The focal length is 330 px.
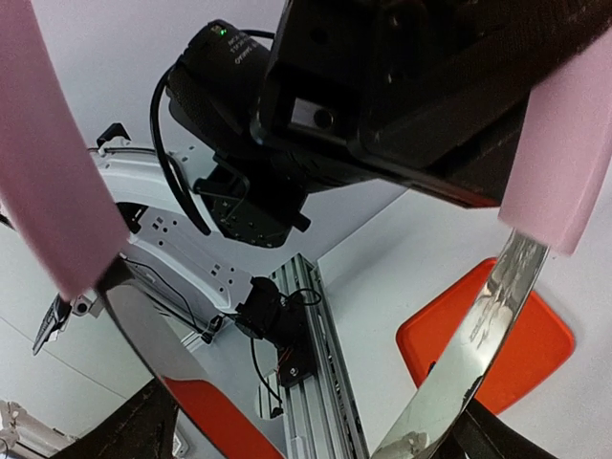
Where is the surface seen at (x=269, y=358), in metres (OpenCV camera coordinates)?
(-0.056, 0.240, 0.583)

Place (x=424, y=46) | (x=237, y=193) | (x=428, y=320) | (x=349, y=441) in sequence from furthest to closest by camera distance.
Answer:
1. (x=428, y=320)
2. (x=349, y=441)
3. (x=237, y=193)
4. (x=424, y=46)

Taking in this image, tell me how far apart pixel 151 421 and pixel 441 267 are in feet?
1.529

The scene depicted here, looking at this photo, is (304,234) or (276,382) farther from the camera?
(304,234)

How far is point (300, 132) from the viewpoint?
9.5 cm

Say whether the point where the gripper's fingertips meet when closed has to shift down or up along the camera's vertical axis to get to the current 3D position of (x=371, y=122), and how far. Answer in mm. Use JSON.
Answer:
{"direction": "up", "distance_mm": 79}

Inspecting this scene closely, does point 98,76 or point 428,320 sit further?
point 98,76

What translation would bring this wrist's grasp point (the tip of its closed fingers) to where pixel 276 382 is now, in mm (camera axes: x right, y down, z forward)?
(-37, 210, 433)

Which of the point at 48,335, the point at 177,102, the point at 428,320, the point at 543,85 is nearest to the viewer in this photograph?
the point at 543,85

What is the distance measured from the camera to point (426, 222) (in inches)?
21.56

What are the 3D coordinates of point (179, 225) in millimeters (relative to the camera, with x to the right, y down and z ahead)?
(-160, -7, 421)

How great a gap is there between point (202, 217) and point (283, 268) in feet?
1.664

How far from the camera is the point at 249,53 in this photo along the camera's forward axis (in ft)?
0.494

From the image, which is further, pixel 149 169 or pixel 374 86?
pixel 149 169

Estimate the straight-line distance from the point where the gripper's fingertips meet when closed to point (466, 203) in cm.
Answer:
8.8

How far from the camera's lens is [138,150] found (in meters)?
0.293

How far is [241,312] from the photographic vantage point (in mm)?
468

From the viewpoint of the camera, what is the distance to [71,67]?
0.459 m

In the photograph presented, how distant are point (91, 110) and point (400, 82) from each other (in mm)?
628

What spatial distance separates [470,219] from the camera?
0.478m

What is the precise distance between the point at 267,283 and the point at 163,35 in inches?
18.02

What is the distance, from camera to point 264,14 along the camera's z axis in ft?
1.540

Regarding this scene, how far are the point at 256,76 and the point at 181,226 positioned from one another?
313mm

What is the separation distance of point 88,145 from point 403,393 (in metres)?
0.678

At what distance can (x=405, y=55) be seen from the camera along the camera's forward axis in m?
0.078

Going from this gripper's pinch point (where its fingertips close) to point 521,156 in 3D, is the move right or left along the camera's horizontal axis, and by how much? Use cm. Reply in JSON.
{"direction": "right", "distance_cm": 4.4}

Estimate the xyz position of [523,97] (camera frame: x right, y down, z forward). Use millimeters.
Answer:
(47, -28, 54)
